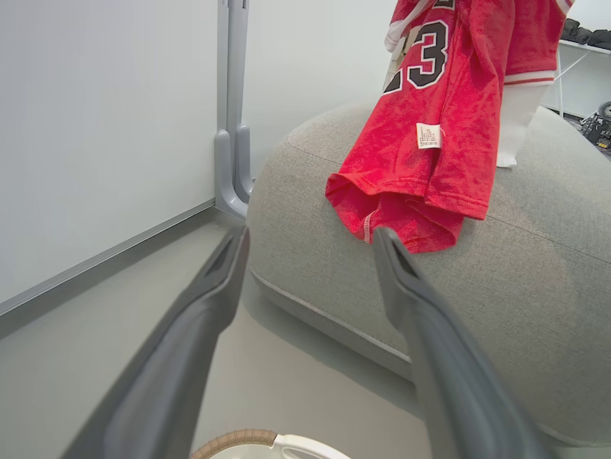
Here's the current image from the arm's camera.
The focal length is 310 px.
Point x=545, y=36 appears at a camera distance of 294 millimetres.
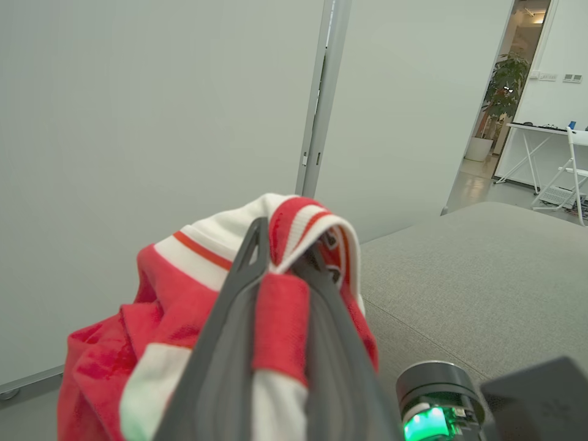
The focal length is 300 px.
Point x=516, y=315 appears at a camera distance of 481 millimetres.
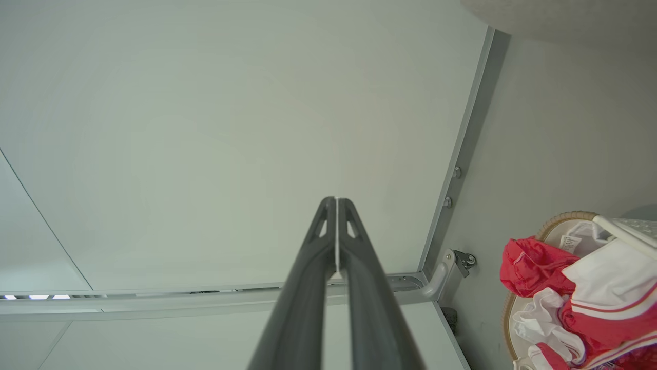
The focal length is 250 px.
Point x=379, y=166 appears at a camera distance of 710 millimetres.
